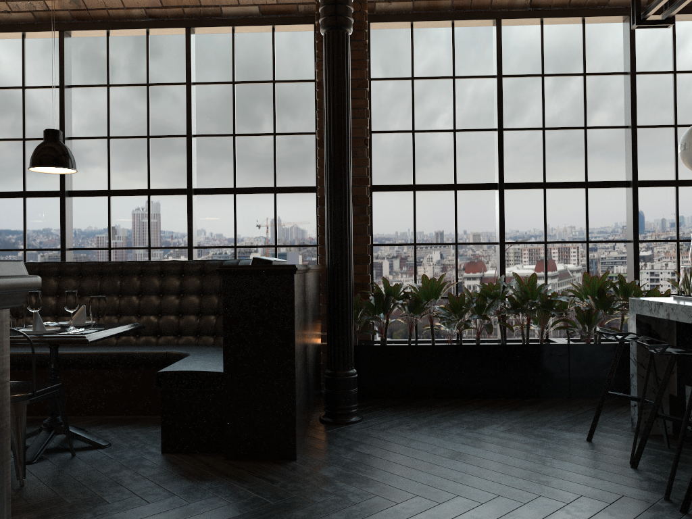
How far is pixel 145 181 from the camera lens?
5.78 meters

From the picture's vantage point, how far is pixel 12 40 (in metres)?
5.84

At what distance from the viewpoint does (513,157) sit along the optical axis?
18.6 ft

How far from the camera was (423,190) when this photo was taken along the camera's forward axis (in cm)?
567

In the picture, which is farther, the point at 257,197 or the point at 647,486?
the point at 257,197

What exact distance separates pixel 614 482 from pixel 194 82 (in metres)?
4.84

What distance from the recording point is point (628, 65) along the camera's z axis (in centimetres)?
560

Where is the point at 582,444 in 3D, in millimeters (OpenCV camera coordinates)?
(1484, 1161, 3766)

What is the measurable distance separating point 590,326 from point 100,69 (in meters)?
5.10

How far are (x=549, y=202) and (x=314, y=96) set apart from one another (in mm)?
2446

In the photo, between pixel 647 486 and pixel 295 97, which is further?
pixel 295 97

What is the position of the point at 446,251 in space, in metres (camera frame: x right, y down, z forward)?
(0.95, -0.08, 5.67)

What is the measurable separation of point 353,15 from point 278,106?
108 cm

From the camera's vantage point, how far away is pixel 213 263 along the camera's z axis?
515cm

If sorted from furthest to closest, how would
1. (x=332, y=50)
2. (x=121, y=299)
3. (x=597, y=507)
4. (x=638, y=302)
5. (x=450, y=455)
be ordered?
(x=121, y=299) → (x=332, y=50) → (x=638, y=302) → (x=450, y=455) → (x=597, y=507)

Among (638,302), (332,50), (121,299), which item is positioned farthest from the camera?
(121,299)

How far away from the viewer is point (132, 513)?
279cm

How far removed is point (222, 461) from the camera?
3.53m

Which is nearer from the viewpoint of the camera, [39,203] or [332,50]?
[332,50]

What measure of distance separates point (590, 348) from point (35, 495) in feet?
13.7

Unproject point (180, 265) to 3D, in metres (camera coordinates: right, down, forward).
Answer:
(-1.44, 0.05, 5.20)

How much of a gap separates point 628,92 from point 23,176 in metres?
5.82

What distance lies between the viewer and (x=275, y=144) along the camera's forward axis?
573cm
